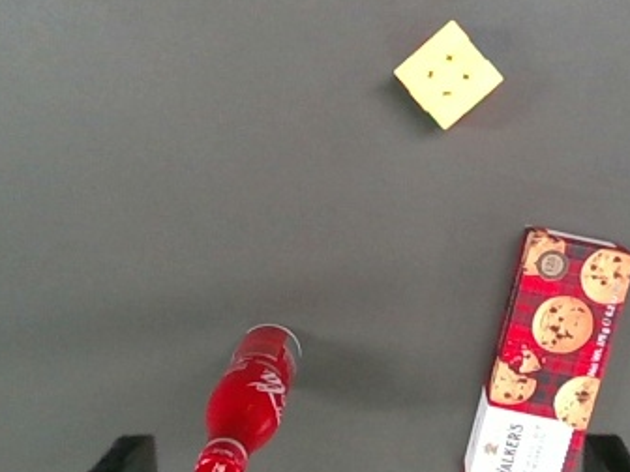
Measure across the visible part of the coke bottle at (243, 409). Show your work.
True span ≈ 5.1 cm
Edge pixels: (211, 399), (280, 422)
Span in the image = √((280 - 211)² + (422 - 399)²) = 73 px
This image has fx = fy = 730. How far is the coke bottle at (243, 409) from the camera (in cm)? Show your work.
Depth = focal length · true span / span in the image = 730 · 5.1 / 73 = 51.0 cm
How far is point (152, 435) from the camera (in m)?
0.63
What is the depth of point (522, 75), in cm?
57.2
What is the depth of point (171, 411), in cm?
62.6
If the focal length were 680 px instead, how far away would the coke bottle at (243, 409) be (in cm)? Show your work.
Depth = focal length · true span / span in the image = 680 · 5.1 / 73 = 47.5 cm
